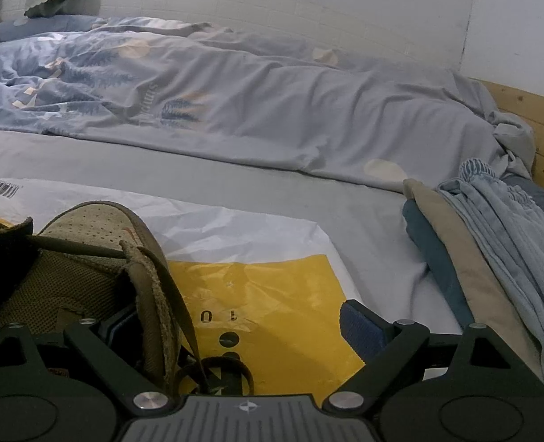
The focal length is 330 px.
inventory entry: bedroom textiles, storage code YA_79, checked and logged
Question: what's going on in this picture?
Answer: a black gripper is over a bed with a brown fabric item and a yellow and white plastic-looking bag on it, with a crumpled blue-grey cover behind and some folded clothes or fabric on the right.

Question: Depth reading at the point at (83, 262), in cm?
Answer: The distance between the lens and the point at (83, 262) is 13.9 cm.

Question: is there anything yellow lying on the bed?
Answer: yes, there is

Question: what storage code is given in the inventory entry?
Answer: the storage code is YA_79.

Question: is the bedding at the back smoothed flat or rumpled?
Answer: rumpled

